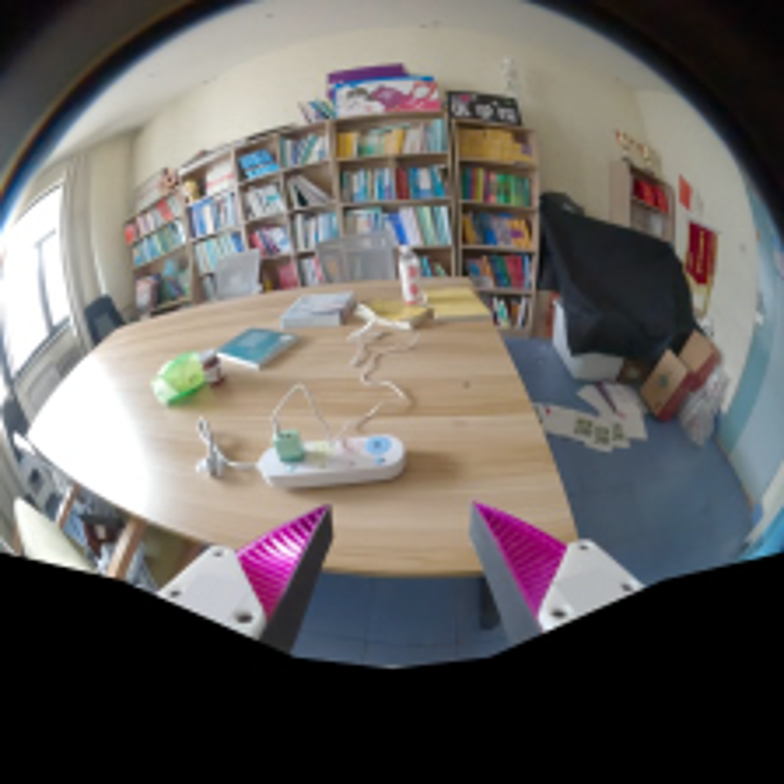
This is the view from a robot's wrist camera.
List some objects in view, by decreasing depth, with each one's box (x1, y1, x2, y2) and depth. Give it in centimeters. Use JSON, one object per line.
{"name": "gray chair", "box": [214, 248, 262, 301], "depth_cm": 213.5}
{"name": "gray chair", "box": [315, 231, 396, 284], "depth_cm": 170.4}
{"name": "wooden bookshelf", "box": [332, 112, 455, 276], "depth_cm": 162.6}
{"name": "wooden bookshelf", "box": [452, 119, 539, 336], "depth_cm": 161.9}
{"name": "black cloth cover", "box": [539, 196, 696, 360], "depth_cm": 153.7}
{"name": "yellow book", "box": [427, 287, 490, 322], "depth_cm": 98.8}
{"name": "white bottle", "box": [399, 245, 427, 304], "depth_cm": 90.8}
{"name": "yellow book", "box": [354, 301, 434, 329], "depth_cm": 89.3}
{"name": "blue book", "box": [217, 329, 298, 368], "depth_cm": 83.0}
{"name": "green plastic bag", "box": [150, 354, 206, 402], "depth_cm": 67.3}
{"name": "white cable", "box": [196, 416, 256, 476], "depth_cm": 48.3}
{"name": "white power strip", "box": [259, 434, 406, 486], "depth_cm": 45.6}
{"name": "green plug adapter", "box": [273, 430, 304, 462], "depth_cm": 43.6}

